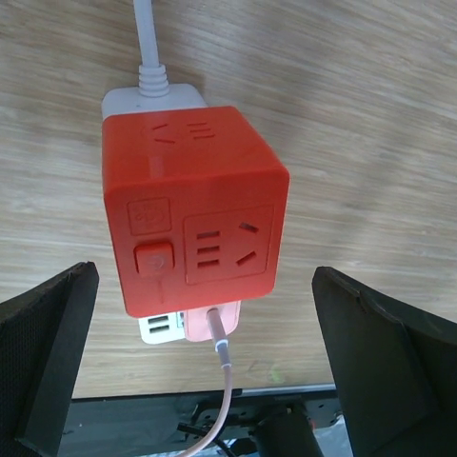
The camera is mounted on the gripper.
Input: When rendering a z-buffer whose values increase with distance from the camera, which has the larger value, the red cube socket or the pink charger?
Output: the pink charger
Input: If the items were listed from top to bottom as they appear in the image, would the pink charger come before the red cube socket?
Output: no
